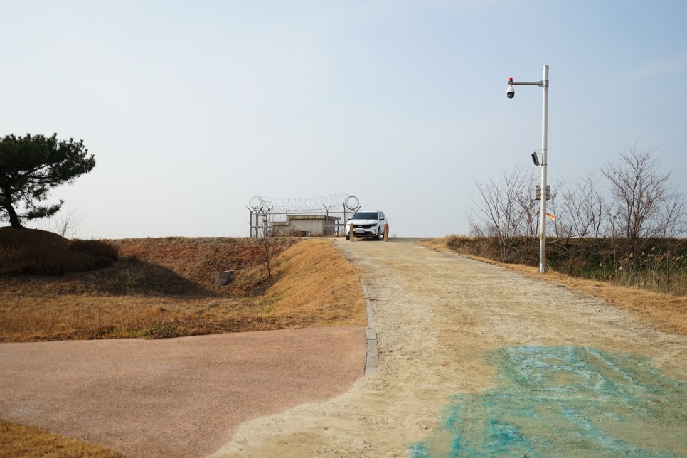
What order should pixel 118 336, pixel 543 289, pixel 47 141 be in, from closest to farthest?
pixel 118 336 → pixel 543 289 → pixel 47 141

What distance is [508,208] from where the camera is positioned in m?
26.1

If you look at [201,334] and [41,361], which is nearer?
[41,361]

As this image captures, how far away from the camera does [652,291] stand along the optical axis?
1414 centimetres

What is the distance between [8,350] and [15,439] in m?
5.17

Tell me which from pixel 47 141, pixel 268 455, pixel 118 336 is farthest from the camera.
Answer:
pixel 47 141

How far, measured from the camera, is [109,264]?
24.9 meters

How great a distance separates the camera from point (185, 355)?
28.4ft

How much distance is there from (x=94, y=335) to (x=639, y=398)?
30.9 feet

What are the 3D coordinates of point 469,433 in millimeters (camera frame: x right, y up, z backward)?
(1254, -2042, -5406)

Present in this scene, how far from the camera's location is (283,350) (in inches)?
351

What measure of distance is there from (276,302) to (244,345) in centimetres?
906

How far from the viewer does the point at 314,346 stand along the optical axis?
9148 mm

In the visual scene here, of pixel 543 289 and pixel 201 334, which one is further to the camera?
pixel 543 289

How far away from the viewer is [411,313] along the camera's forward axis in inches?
445

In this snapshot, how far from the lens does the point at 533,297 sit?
12781 millimetres

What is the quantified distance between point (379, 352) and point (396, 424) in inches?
119

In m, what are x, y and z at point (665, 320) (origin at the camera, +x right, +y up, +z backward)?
(6.28, -1.78, -10.56)

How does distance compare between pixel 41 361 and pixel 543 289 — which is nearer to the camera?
pixel 41 361

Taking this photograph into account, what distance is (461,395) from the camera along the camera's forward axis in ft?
22.0

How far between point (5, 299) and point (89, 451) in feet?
52.8

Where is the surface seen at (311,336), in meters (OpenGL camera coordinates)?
(-0.59, -1.96, -9.89)

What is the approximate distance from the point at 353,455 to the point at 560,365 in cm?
425
